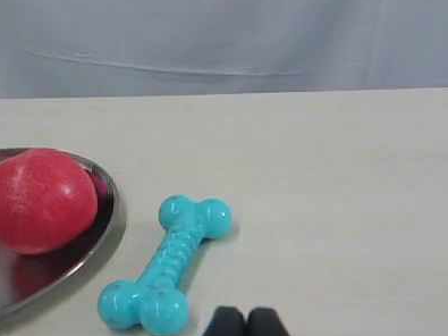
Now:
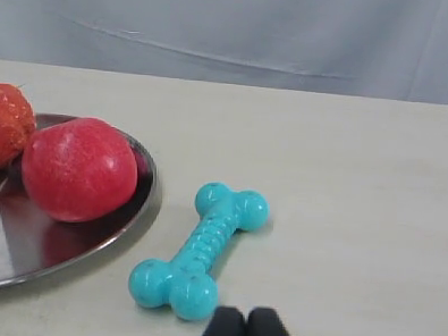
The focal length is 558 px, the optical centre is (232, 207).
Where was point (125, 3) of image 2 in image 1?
[74, 28]
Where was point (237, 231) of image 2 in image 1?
[203, 240]
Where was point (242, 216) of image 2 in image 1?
[206, 225]
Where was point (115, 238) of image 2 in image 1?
[81, 264]
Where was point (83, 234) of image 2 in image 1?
[49, 264]
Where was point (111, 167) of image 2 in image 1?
[68, 194]
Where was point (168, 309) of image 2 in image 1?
[140, 328]
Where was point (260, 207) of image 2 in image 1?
[223, 213]
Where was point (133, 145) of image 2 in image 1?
[90, 169]
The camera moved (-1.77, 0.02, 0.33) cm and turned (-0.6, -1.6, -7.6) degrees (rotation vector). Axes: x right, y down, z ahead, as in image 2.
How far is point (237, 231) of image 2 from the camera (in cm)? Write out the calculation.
Same point in image 1: (203, 240)
Lens distortion: small
Corrected for the turn = (203, 240) rotated by (0.6, 1.6, 7.6) degrees = (215, 231)
Shift in x = 215 - 237 = -22 px
Pixels from centre = 215 - 232 = -17 px
Depth = (focal length * move right - pixels from centre * move ahead) / shift = (558 * (-1.77) - (-17) * 0.33) / (-22) = (-987.66 - (-5.61)) / (-22) = -982.05 / (-22) = 44.6 cm
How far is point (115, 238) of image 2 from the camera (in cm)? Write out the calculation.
Same point in image 1: (81, 264)
Lens distortion: small
Corrected for the turn = (81, 264) rotated by (0.6, 1.6, 7.6) degrees = (92, 238)
Shift in x = 92 - 115 = -23 px
Pixels from centre = 92 - 232 = -140 px
Depth = (focal length * move right - pixels from centre * move ahead) / shift = (558 * (-1.77) - (-140) * 0.33) / (-23) = (-987.66 - (-46.2)) / (-23) = -941.46 / (-23) = 40.9 cm
